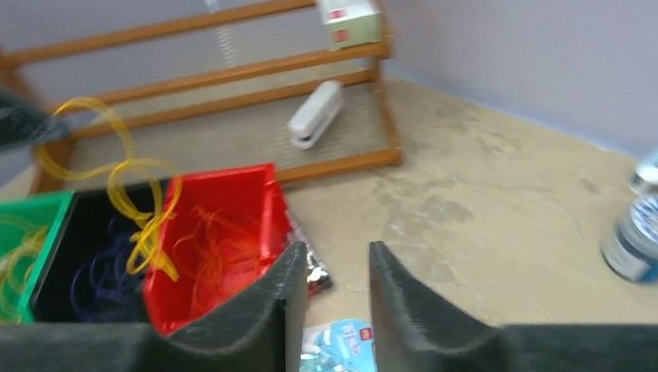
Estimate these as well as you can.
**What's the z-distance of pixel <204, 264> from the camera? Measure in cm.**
50.2

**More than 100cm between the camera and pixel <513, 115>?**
Nope

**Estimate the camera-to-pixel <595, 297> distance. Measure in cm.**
42.8

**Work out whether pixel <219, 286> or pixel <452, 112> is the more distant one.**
pixel <452, 112>

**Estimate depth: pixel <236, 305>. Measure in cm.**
8.9

